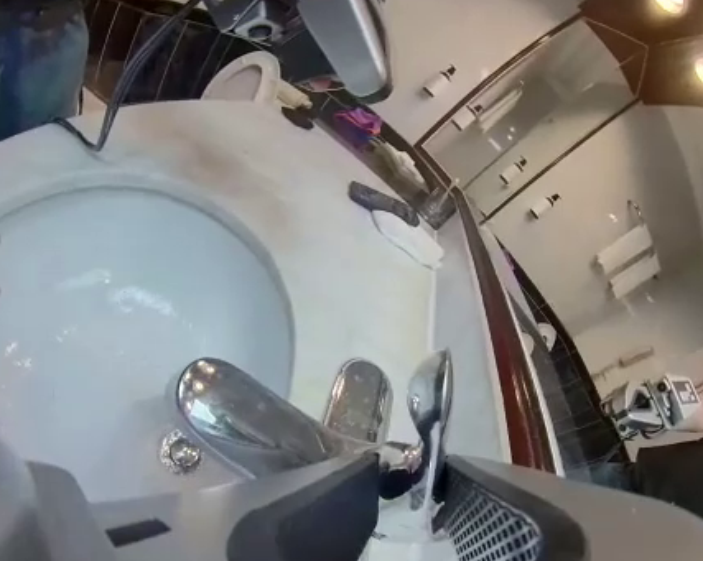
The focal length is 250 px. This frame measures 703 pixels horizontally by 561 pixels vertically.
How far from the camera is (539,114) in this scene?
0.940 meters

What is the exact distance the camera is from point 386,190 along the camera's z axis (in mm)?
720

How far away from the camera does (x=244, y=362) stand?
0.195 meters

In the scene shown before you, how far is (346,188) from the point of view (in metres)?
0.547

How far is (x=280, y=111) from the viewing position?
64.3cm

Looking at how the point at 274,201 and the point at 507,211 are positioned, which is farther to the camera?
the point at 507,211

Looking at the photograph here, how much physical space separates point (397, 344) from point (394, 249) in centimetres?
23.3

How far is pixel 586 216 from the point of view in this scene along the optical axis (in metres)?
0.977

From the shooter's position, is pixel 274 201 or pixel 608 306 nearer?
pixel 274 201

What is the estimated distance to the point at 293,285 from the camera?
0.278 m

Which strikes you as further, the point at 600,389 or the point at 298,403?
the point at 600,389

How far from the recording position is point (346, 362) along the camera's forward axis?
0.806 ft

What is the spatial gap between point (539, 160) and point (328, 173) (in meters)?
1.144

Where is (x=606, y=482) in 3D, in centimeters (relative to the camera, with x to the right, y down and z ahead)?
(63.7, 50.2, 28.3)

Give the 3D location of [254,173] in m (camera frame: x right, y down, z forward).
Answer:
(-0.150, -0.164, 0.379)

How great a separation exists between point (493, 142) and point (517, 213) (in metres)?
0.395

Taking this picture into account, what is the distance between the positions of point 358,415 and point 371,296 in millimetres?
172
